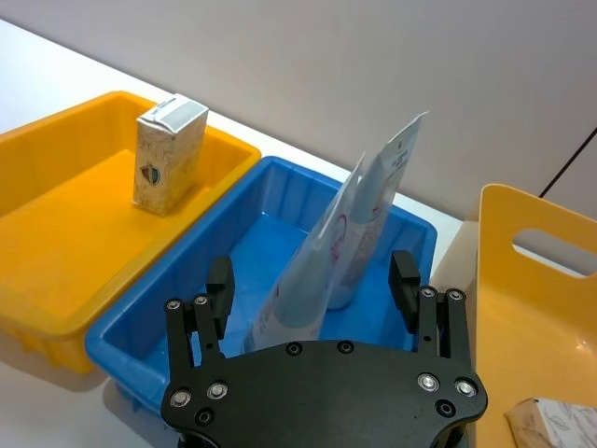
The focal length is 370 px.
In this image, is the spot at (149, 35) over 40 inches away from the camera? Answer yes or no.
no
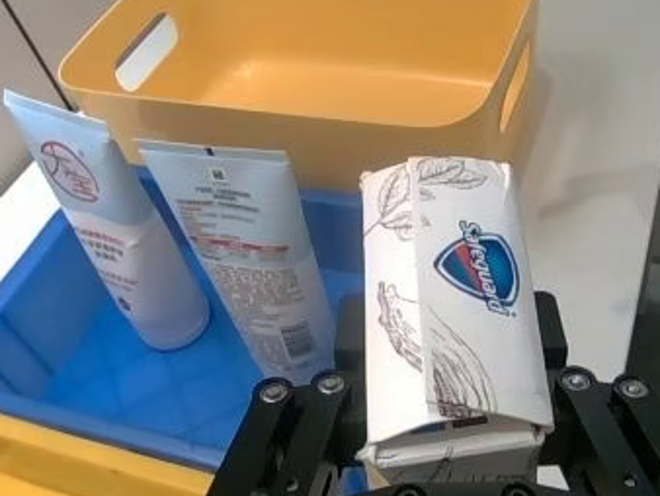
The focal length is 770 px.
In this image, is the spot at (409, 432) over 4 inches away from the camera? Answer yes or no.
yes
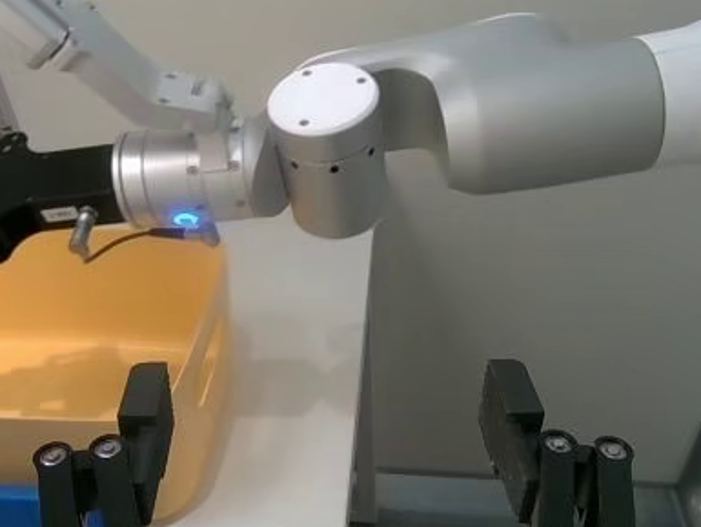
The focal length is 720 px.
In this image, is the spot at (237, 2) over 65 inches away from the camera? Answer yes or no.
no
